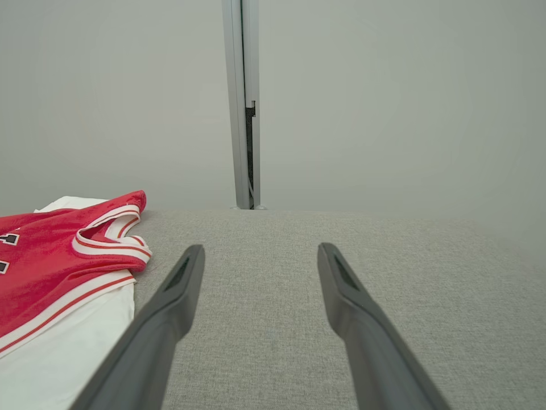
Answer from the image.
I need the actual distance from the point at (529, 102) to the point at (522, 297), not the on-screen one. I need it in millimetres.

About 566 millimetres.

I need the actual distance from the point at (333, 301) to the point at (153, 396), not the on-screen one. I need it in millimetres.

About 54 millimetres.

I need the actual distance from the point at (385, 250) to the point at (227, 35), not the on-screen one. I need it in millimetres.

About 543 millimetres.

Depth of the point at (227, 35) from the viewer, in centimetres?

About 61.0 centimetres.

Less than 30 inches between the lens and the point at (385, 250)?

Yep.

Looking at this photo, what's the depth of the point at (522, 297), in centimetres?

About 27.9 centimetres.

